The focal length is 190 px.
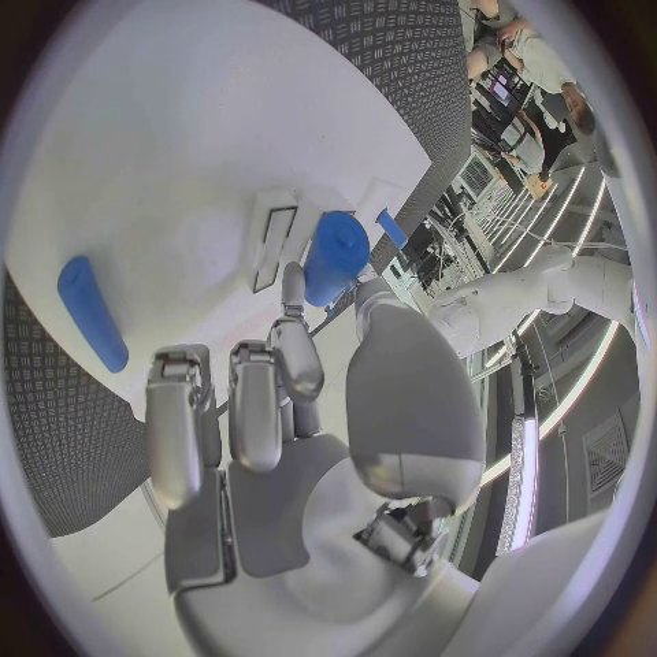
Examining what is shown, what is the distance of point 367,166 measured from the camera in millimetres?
124

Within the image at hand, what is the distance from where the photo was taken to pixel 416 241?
161.2 centimetres

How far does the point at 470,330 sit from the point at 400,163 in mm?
253

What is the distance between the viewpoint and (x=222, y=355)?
17.8cm

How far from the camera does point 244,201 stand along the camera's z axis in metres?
0.078

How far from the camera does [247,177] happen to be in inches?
2.71

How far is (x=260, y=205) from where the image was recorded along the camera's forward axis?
0.083 m

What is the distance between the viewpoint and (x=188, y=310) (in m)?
0.097

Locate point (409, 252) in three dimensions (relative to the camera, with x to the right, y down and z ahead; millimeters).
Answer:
(890, -604, 1664)

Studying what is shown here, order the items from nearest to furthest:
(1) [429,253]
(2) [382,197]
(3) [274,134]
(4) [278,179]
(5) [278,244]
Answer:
(3) [274,134], (4) [278,179], (5) [278,244], (2) [382,197], (1) [429,253]

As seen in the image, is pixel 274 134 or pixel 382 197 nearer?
pixel 274 134

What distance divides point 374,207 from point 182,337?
21.1 cm

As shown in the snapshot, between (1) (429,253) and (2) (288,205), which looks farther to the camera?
(1) (429,253)

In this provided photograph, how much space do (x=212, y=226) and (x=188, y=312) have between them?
0.168ft

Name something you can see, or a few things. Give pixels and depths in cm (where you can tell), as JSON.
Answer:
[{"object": "loose blue bar", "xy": [92, 312]}, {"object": "white slotted block", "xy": [274, 230], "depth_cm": 9.7}]

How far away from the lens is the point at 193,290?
0.091 meters

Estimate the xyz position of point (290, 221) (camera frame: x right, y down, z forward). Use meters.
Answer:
(-0.018, -0.050, 0.101)

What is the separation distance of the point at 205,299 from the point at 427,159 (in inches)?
12.03
